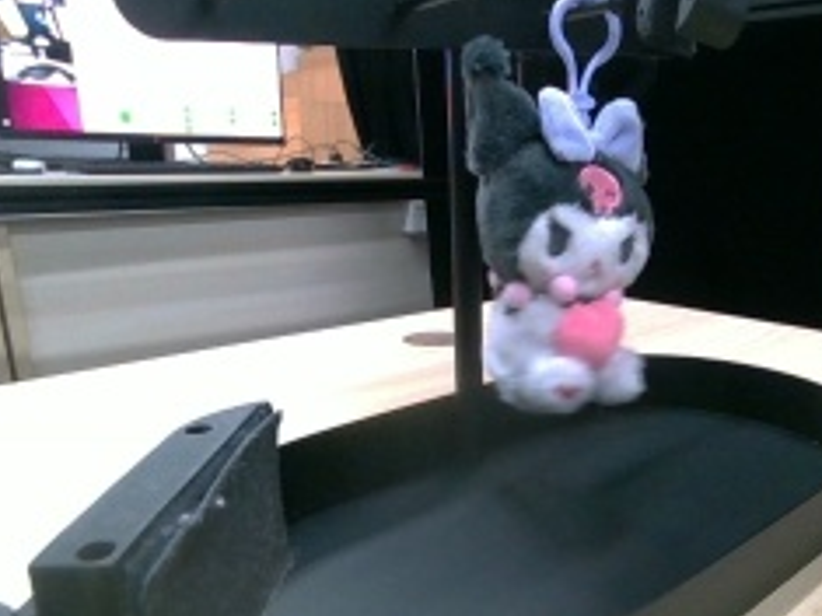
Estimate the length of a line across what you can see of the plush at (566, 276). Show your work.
Physical span ≈ 11.6 cm
Edges: (550, 89), (578, 407)
Span in the image = √((578 − 550)² + (407 − 89)²) = 319 px
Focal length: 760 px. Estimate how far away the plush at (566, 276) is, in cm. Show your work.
Distance from the camera = focal length × physical span / span in the image = 760 × 11.6 / 319 = 27.6 cm
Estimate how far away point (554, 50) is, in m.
0.308
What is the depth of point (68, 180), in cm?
121.2
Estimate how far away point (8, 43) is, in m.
1.469
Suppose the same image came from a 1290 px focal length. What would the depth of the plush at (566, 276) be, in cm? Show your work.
Distance from the camera = focal length × physical span / span in the image = 1290 × 11.6 / 319 = 46.9 cm
